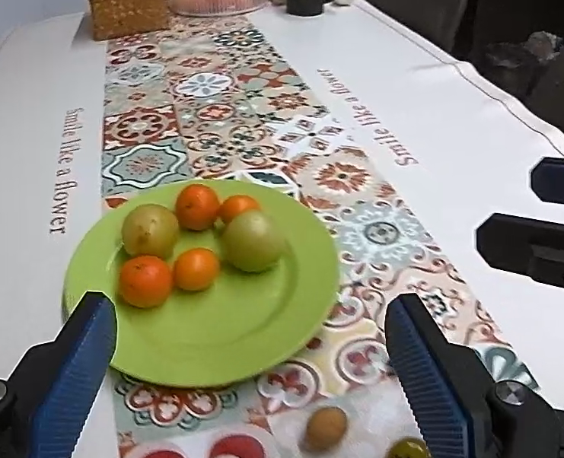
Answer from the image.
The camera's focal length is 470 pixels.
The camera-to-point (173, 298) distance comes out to 361 mm.
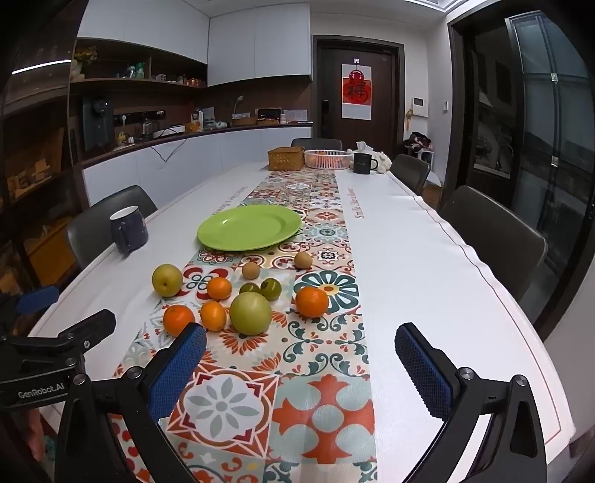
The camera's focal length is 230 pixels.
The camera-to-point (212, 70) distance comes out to 1551 mm.
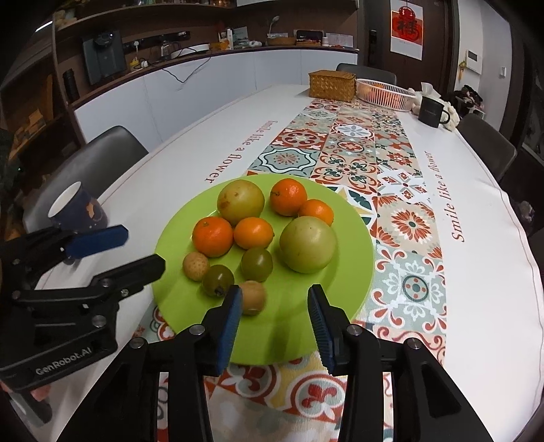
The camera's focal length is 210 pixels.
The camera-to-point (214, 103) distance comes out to 1173 mm.
